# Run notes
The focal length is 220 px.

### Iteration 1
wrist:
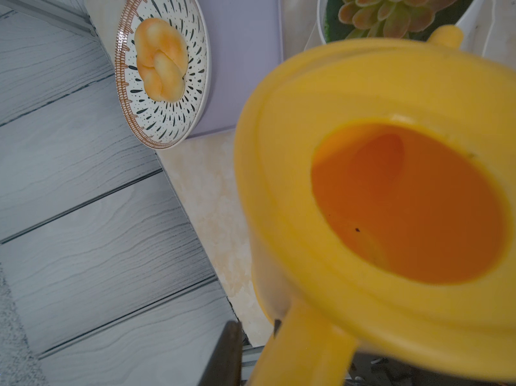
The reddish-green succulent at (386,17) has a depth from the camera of 14.0 cm.

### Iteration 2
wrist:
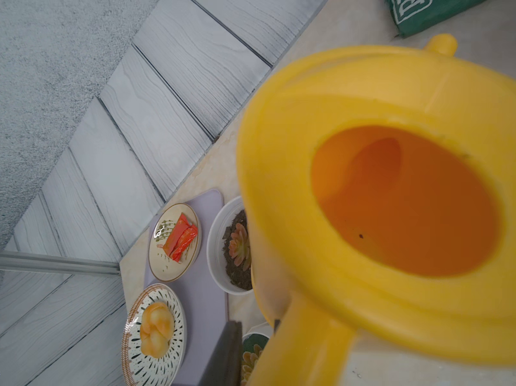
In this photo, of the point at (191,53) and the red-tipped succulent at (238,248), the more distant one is the point at (191,53).
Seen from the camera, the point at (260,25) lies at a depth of 51.2 cm.
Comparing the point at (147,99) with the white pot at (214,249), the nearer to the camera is the white pot at (214,249).
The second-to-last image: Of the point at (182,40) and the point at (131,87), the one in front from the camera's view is the point at (182,40).
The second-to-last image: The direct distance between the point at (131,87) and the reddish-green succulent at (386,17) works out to 35.6 cm.
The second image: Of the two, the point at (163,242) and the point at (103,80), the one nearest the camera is the point at (103,80).
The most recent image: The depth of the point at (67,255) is 58.1 cm.
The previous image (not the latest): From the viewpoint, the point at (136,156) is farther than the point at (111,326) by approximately 14.5 cm.
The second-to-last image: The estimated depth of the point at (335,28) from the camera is 16.1 cm.
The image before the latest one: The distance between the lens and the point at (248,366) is 32.1 cm.
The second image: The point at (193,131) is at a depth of 57.4 cm.
